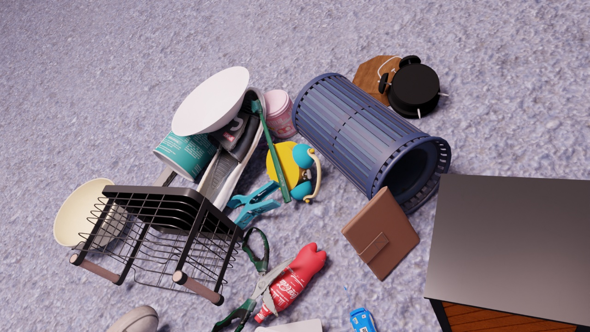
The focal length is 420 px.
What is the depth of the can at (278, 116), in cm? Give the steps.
Edge pixels: (275, 89), (283, 138)
Real size across the view ≈ 9.7 cm
Apparent size = sqrt((283 - 275)^2 + (138 - 89)^2) = 50 px
Distance from the camera = focal length * real size / apparent size = 420 * 9.7 / 50 = 81.5 cm
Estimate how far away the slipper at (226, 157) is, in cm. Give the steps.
Edge pixels: (259, 90), (203, 196)
Real size across the view ≈ 22.0 cm
Apparent size = sqrt((259 - 203)^2 + (196 - 90)^2) = 120 px
Distance from the camera = focal length * real size / apparent size = 420 * 22.0 / 120 = 77.0 cm
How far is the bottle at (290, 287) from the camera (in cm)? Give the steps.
Edge pixels: (320, 250), (257, 322)
Real size across the view ≈ 14.3 cm
Apparent size = sqrt((320 - 257)^2 + (322 - 250)^2) = 96 px
Distance from the camera = focal length * real size / apparent size = 420 * 14.3 / 96 = 62.6 cm
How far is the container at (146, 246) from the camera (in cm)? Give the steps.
Edge pixels: (91, 218), (238, 248)
Real size across the view ≈ 24.4 cm
Apparent size = sqrt((238 - 91)^2 + (248 - 218)^2) = 150 px
Distance from the camera = focal length * real size / apparent size = 420 * 24.4 / 150 = 68.3 cm
